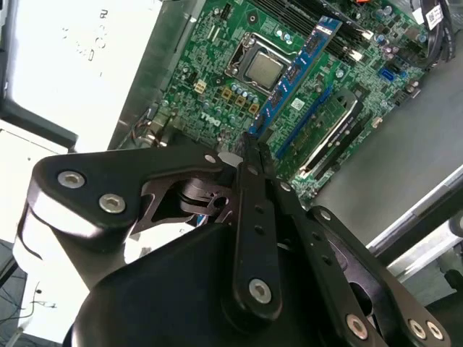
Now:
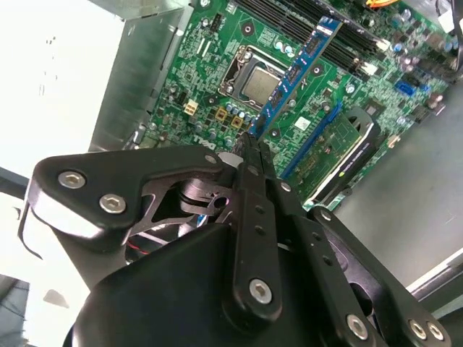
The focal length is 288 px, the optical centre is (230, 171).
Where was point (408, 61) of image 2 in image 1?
[389, 50]
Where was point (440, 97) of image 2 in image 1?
[417, 82]
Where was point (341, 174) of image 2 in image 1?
[329, 145]
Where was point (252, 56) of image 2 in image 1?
[256, 42]
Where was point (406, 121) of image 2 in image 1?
[387, 104]
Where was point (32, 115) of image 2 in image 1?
[80, 75]
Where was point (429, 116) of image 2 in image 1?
[407, 99]
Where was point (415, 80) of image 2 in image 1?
[395, 67]
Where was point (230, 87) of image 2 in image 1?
[235, 70]
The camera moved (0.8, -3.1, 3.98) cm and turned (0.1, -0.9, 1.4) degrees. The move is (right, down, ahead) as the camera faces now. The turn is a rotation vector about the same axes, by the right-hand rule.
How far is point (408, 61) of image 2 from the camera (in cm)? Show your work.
In image 1: (389, 50)
Lens distortion: small
Corrected for the turn = (389, 50) rotated by (-0.1, 0.9, -1.4) degrees = (392, 46)
Shift in x = 392 - 408 = -16 px
Pixels from centre = 392 - 230 = 162 px
Depth = (focal length * move right - pixels from centre * move ahead) / shift = (288 * 0.8 - 162 * 3.98) / (-16) = (230.4 - 644.76) / (-16) = -414.36 / (-16) = 25.9 cm
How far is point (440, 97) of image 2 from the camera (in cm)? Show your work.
In image 1: (417, 82)
Lens distortion: small
Corrected for the turn = (417, 82) rotated by (-0.1, 0.9, -1.4) degrees = (421, 77)
Shift in y = 77 - 97 = -20 px
Pixels from centre = 77 - 171 = -94 px
Depth = (focal length * move down - pixels from centre * move ahead) / shift = (288 * (-3.1) - (-94) * 3.98) / (-20) = (-892.8 - (-374.12)) / (-20) = -518.68 / (-20) = 25.9 cm
